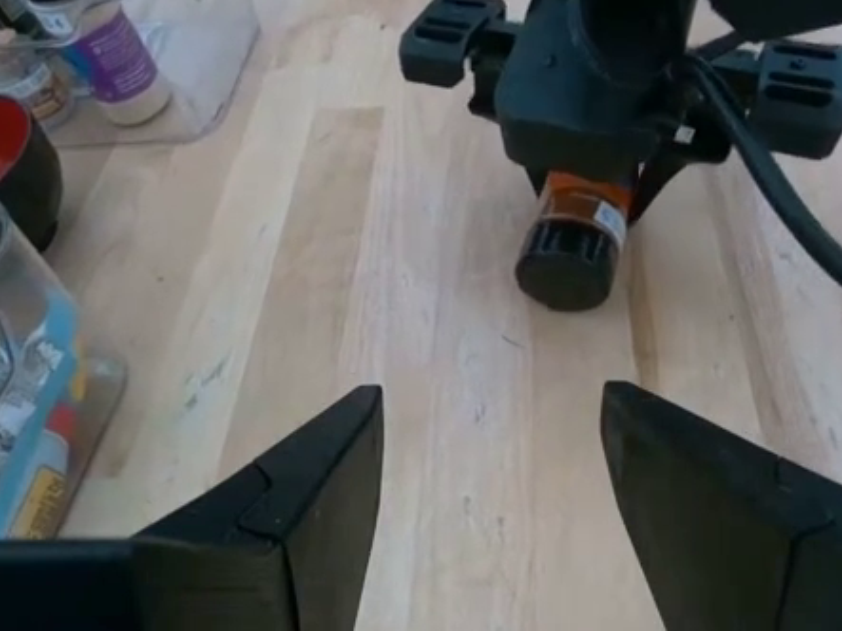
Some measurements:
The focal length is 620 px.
Measured along the approach axis, the fingertips are short of the bottle at (580, 230) by 6.4 inches.
In the pointing direction, the distance still to close between the jaws and the spice jar at (21, 78) is 13.2 inches.
I need to move sideways to line up with the bottle at (580, 230), and the move is 2.1 inches to the right.
